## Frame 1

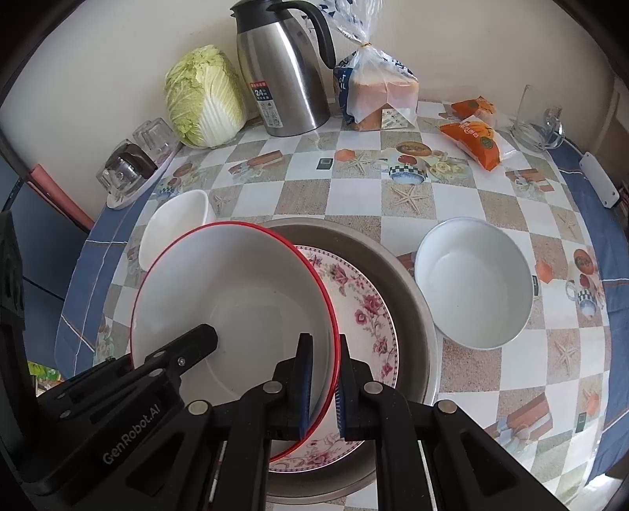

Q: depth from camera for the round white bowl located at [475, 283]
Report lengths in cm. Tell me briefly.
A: It's about 18.9 cm away.
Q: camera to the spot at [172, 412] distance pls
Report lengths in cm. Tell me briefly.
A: Roughly 7.3 cm.
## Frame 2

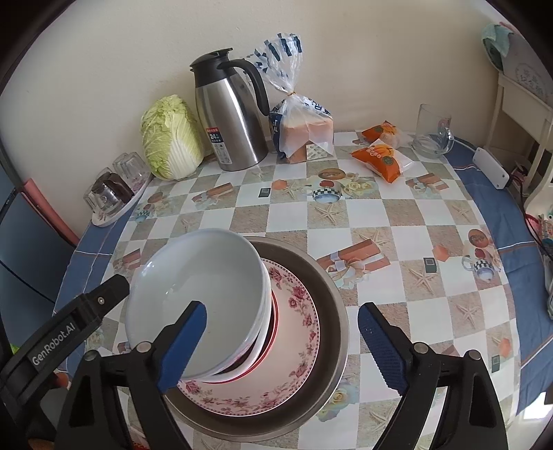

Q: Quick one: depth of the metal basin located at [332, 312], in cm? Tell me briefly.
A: The depth is 19.5 cm.
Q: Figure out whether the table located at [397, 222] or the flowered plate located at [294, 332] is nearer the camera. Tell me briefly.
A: The flowered plate is closer.
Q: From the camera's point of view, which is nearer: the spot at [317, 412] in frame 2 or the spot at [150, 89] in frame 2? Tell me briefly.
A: It's the spot at [317, 412] in frame 2.
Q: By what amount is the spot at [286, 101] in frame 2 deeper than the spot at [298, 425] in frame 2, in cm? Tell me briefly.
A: Approximately 20.6 cm.
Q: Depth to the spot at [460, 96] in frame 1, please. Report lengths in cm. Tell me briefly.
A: It's 35.5 cm away.
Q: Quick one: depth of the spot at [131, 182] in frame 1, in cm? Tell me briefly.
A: It's about 43.5 cm away.
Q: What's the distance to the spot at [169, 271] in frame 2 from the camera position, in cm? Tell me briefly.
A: It's roughly 16.3 cm from the lens.
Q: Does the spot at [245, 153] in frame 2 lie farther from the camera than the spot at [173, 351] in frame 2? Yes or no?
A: yes
